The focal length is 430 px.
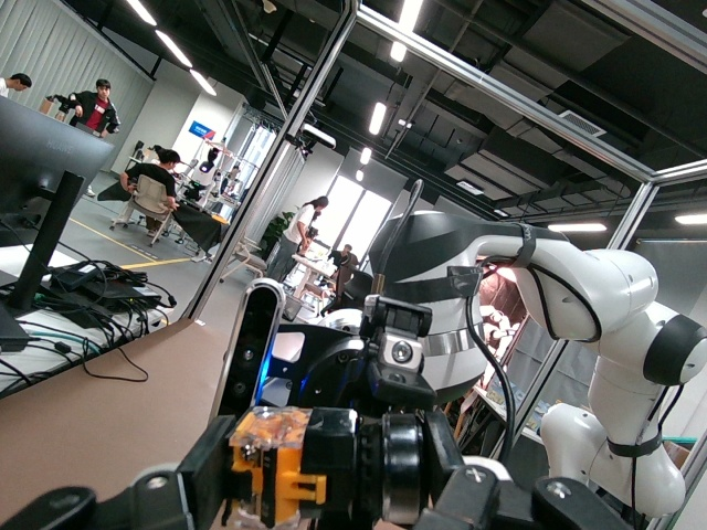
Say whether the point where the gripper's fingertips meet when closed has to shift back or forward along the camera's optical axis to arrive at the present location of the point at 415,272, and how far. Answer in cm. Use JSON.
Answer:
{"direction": "forward", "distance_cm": 20.9}

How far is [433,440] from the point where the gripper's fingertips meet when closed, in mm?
46

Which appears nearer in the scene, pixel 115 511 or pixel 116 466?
pixel 115 511

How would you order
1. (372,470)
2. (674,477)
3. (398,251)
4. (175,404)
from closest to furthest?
(372,470) → (398,251) → (674,477) → (175,404)

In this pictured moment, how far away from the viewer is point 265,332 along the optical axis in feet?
0.626

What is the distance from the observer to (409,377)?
200 millimetres

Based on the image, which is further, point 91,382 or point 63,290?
point 63,290

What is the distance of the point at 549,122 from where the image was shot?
144.7 cm

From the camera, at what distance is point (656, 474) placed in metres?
0.721

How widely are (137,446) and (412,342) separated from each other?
700 mm

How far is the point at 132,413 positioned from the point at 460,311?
719 millimetres

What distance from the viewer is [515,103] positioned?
56.16 inches

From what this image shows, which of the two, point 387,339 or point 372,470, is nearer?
point 372,470

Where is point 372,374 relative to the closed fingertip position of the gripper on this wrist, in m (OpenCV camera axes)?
(0.018, -0.013, 0.037)

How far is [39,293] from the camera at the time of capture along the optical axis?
3.359 ft

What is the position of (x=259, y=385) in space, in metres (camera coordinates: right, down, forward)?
(-0.044, 0.052, 0.192)

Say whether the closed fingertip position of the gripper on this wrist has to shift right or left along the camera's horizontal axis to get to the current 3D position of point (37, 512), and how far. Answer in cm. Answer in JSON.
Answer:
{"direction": "left", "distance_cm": 6.3}

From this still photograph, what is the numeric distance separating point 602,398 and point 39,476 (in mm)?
879

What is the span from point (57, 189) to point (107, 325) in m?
0.336

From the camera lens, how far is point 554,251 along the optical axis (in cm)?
49.8

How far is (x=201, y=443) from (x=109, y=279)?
1.275m

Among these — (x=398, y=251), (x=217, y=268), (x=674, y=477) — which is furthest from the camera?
(x=217, y=268)

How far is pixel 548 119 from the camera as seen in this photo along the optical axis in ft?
4.723

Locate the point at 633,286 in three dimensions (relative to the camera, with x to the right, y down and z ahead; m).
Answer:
(0.348, 0.021, 0.534)

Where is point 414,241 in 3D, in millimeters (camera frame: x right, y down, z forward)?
(51, -25, 380)

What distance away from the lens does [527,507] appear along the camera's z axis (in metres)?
0.105

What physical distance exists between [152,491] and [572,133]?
163.8 centimetres
